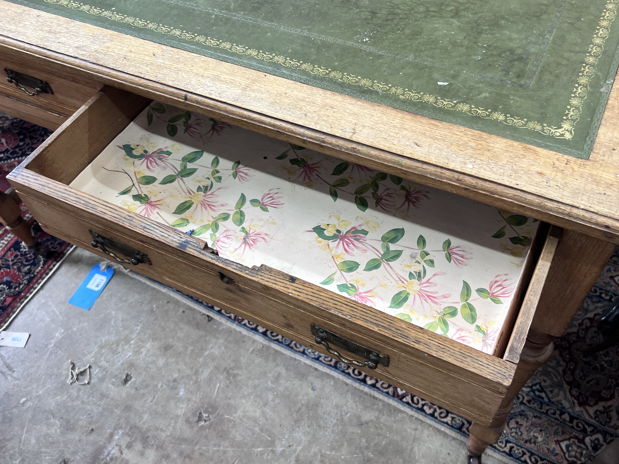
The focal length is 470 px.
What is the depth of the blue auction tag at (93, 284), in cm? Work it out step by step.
Opposite edges: (107, 267), (79, 307)
Physical size ≈ 12.8 cm
Size in the image = √((107 − 79)² + (307 − 267)²) = 49 px
Distance from the camera = focal length × physical size ÷ size in the image = 470 × 12.8 ÷ 49 = 122.8 cm
